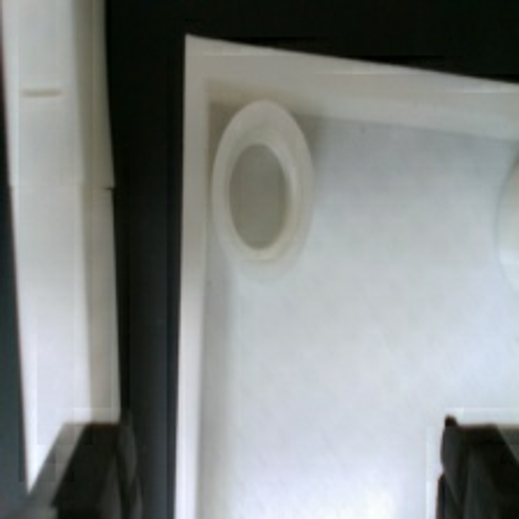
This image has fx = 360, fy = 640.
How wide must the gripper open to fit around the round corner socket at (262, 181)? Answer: 3.6 centimetres
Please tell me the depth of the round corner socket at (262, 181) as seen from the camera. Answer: 13.2 centimetres
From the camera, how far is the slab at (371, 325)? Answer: 13.9 centimetres
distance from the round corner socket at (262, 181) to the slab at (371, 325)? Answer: 5.1 centimetres
